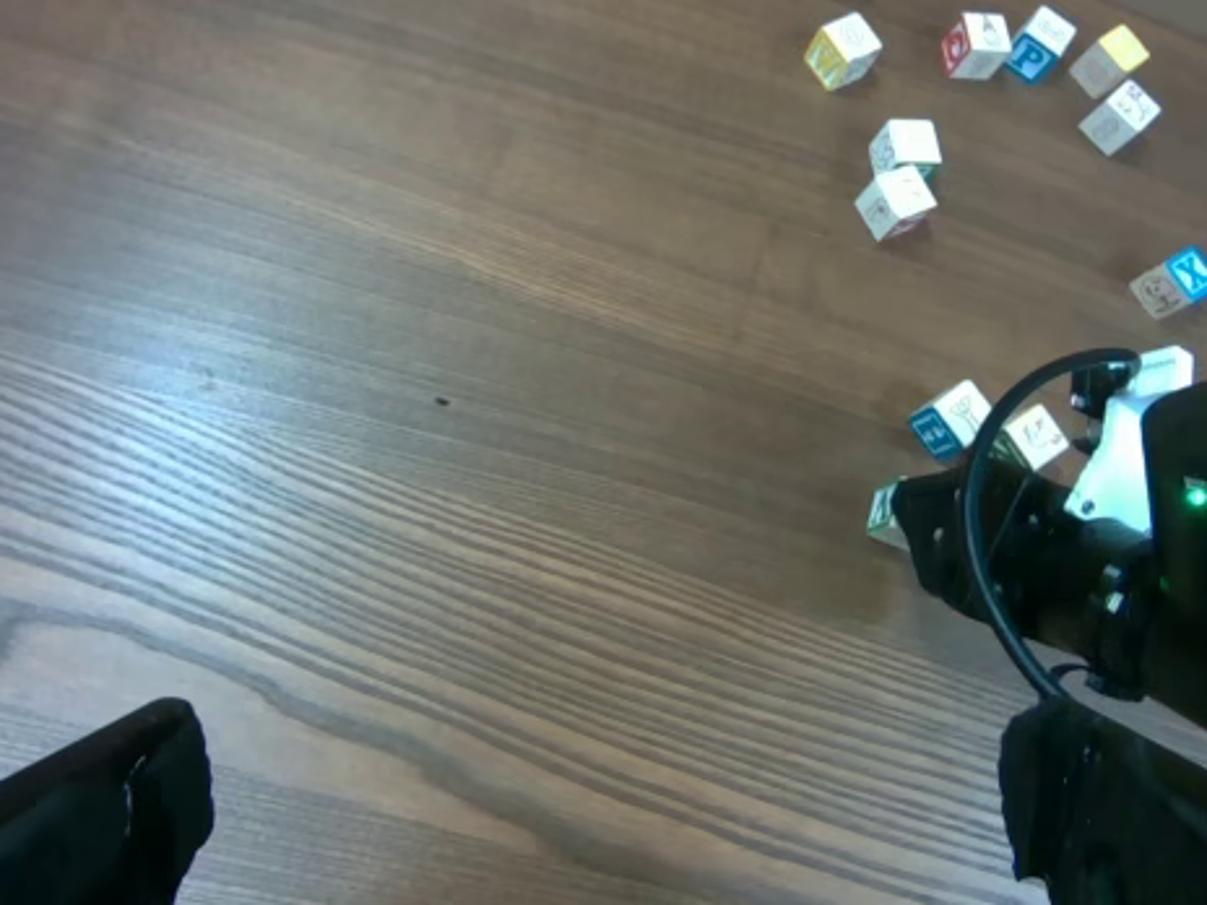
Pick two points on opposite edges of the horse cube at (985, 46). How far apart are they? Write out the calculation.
Physical span ≈ 4.2 cm
Endpoints: (942, 46), (1010, 46)
Span in pixels = 1010 - 942 = 68 px
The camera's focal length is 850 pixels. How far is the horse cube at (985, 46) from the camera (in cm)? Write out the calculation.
Depth = focal length * physical span / span in pixels = 850 * 4.2 / 68 = 52.5 cm
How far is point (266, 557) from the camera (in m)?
0.41
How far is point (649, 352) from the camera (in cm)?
47.3
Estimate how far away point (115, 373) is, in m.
0.42
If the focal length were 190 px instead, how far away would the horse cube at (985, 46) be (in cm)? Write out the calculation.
Depth = focal length * physical span / span in pixels = 190 * 4.2 / 68 = 11.7 cm
